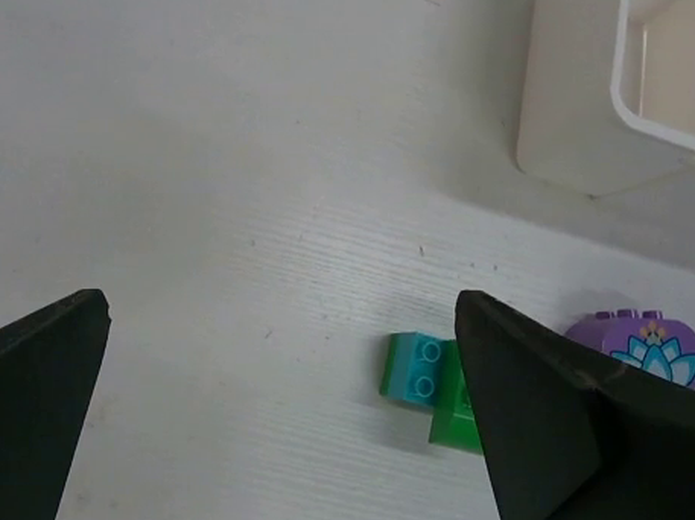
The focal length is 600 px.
**Question:** Which of the two gets the smaller horizontal pixel coordinate, the green brick at (452,428) or the purple lego at (659,344)?
**Answer:** The green brick.

**Question:** If the green brick at (452,428) were moved to the other side of the purple lego at (659,344), which way would it travel in the picture, left or right?
**Answer:** Right.

**Question:** A horizontal line sweeps up the photo from the bottom edge. Which of the green brick at (452,428) or the purple lego at (659,344) does it touch first?
**Answer:** The green brick.

**Question:** If the image is revealed gradually from the bottom up, which of the green brick at (452,428) or the purple lego at (659,344) appears last?
**Answer:** The purple lego.

